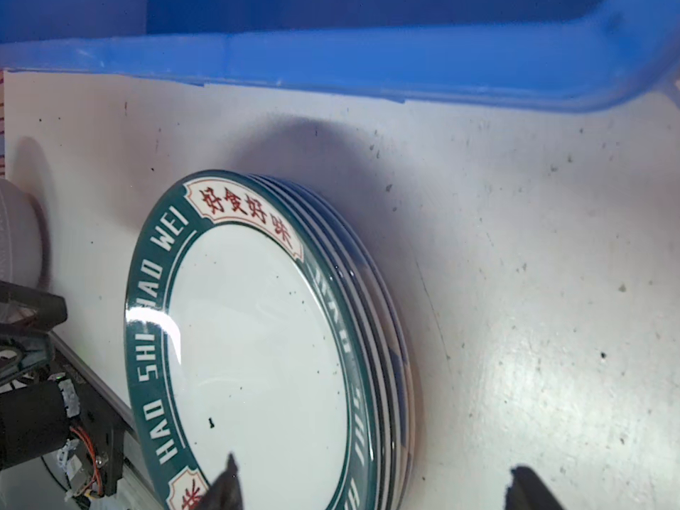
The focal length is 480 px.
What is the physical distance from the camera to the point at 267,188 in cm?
21.3

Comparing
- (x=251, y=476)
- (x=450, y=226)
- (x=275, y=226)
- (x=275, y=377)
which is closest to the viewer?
(x=450, y=226)

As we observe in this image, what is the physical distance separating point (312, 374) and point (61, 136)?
1.304ft

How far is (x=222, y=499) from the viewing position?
0.283ft

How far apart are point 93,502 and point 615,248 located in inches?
20.50

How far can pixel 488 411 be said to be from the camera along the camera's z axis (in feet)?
0.641

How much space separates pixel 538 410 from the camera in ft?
0.590

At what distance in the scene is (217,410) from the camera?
28.7cm

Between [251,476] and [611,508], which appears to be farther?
[251,476]

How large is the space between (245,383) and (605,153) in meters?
0.205

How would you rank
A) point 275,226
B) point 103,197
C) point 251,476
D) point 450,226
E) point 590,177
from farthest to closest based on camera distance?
point 103,197, point 251,476, point 275,226, point 450,226, point 590,177

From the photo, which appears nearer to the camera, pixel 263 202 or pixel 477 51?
pixel 477 51

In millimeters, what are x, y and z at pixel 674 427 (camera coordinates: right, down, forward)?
(108, 52, 149)

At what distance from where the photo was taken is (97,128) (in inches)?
16.85

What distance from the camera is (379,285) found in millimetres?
217

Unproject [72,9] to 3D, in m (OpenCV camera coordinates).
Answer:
(-0.159, -0.139, 0.292)

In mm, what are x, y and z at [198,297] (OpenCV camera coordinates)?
(-82, 23, 290)

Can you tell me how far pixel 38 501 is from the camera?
619 millimetres

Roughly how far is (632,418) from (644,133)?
0.089 m

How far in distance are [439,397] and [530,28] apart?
0.545 feet

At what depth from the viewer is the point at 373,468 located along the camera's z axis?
0.617ft

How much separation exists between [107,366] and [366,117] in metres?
0.356
